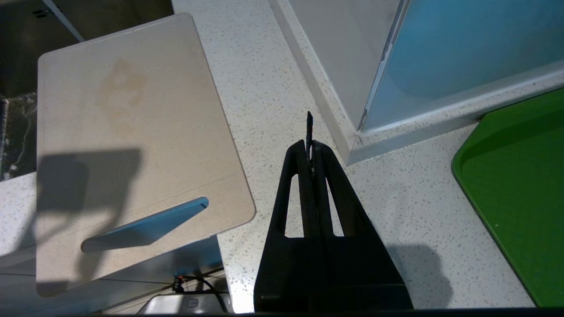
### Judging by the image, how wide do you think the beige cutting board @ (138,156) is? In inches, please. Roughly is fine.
10 in

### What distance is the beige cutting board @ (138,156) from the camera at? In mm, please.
363 mm

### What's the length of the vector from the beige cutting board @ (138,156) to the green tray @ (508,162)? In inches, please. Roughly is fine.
18 in

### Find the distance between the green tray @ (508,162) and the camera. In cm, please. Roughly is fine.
34 cm

